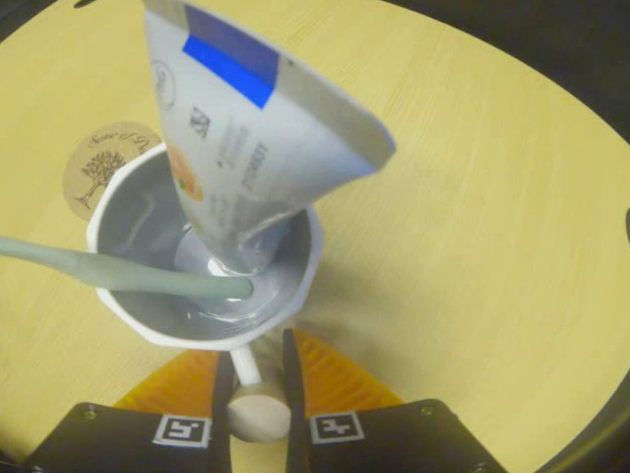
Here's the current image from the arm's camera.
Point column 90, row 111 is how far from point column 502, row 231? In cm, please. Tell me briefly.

Going straight from point column 502, row 231 to point column 90, row 111 covers 36.7 centimeters.

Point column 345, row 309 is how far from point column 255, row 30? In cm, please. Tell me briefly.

Going straight from point column 255, row 30 to point column 345, row 309 covers 29.9 centimeters.

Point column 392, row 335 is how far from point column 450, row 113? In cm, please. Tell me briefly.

Going straight from point column 450, row 113 to point column 392, row 335 covers 20.3 centimeters.

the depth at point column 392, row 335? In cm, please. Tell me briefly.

Point column 392, row 335 sits 18.6 centimeters from the camera.

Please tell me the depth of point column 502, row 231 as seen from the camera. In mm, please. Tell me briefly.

Point column 502, row 231 lies at roughly 209 millimeters from the camera.

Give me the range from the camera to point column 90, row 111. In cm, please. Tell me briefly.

Point column 90, row 111 lies at roughly 21.2 centimeters from the camera.

